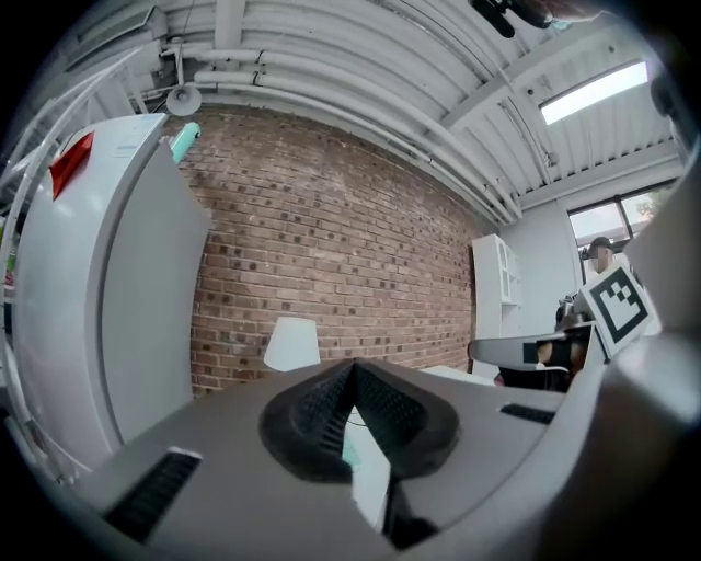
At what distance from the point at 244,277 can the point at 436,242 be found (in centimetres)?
141.8

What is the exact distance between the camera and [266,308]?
2.397ft

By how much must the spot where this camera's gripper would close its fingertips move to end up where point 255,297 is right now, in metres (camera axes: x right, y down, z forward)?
(-0.460, 0.032, 0.605)

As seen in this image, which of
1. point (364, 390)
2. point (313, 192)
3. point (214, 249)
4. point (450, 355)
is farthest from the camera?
point (450, 355)

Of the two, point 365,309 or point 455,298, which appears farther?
point 455,298

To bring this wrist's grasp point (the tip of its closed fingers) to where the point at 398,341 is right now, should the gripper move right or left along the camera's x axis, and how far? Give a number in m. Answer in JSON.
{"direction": "right", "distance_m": 0.296}

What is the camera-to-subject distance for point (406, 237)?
3.835 feet

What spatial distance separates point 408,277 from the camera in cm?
111.8

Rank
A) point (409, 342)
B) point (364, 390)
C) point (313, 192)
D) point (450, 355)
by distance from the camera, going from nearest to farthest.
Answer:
1. point (364, 390)
2. point (313, 192)
3. point (409, 342)
4. point (450, 355)

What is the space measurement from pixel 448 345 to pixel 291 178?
1.698 m

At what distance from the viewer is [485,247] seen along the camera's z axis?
1.370m

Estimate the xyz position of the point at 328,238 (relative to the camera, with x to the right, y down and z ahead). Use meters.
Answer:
(-0.131, -0.231, 0.905)

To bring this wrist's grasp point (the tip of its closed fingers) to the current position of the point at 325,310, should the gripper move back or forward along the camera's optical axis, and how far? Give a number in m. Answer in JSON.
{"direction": "forward", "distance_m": 0.739}

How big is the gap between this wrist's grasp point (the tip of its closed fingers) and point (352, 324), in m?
0.816

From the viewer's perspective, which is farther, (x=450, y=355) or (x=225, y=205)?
(x=450, y=355)

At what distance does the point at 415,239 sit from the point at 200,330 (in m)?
1.445

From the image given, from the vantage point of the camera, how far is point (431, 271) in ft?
4.053

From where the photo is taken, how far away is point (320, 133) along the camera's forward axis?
976 millimetres

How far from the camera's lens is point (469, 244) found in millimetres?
1599

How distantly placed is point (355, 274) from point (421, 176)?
1252 millimetres

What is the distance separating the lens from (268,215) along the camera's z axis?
781 mm

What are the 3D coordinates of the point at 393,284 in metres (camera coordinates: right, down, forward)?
(0.276, 0.032, 1.058)

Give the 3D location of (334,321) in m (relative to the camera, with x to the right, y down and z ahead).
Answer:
(-0.090, 0.225, 0.862)

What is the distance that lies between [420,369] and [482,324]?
2.693 feet

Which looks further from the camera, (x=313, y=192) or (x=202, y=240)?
(x=313, y=192)

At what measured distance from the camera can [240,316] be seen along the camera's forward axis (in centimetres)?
67.4

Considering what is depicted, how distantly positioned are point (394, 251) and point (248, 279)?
89.8 centimetres
